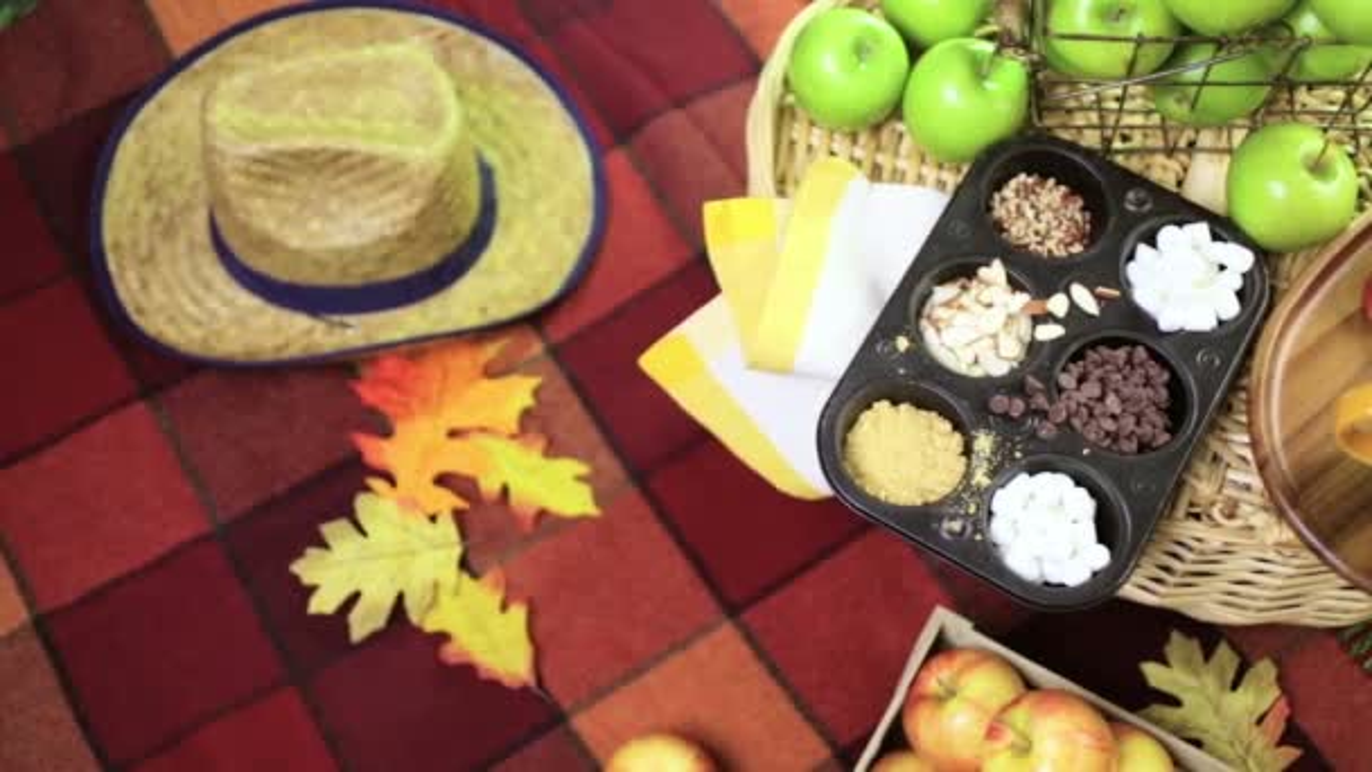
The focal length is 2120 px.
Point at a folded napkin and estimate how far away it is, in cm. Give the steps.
Pixel: (788, 312)
Opposite edges: (720, 439), (860, 172)
Apparent size = √((860 - 720)² + (439 - 172)²) = 301 px
Actual size ≈ 19.4 cm
Distance = focal length · actual size / apparent size = 2120 · 19.4 / 301 = 136.6 cm
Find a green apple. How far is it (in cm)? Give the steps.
Pixel: (1291, 188)
Opposite edges: (1230, 163), (1355, 213)
Apparent size = √((1355 - 1230)² + (213 - 163)²) = 135 px
Actual size ≈ 7.7 cm
Distance = focal length · actual size / apparent size = 2120 · 7.7 / 135 = 120.9 cm
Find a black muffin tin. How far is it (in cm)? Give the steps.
Pixel: (1016, 439)
Opposite edges: (953, 560), (1138, 177)
Apparent size = √((1138 - 953)² + (560 - 177)²) = 425 px
Actual size ≈ 25.2 cm
Distance = focal length · actual size / apparent size = 2120 · 25.2 / 425 = 125.7 cm
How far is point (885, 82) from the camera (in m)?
1.297
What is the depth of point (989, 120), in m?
1.273
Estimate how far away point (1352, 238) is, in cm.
120.1
